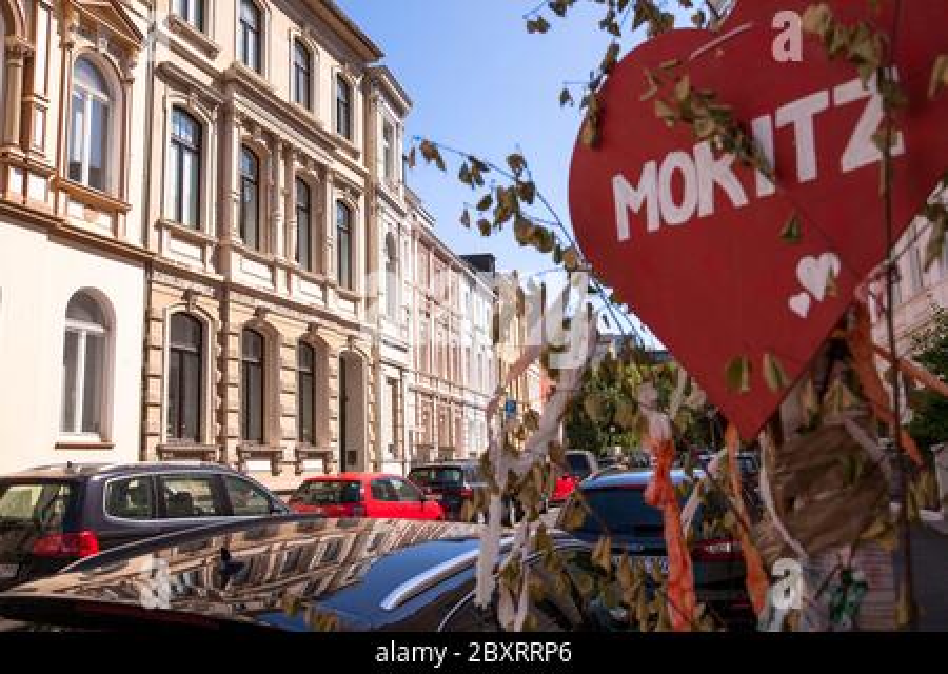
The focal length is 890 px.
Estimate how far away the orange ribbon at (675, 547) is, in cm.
172.2
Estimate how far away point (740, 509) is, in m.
1.624
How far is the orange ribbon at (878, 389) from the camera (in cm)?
144.4
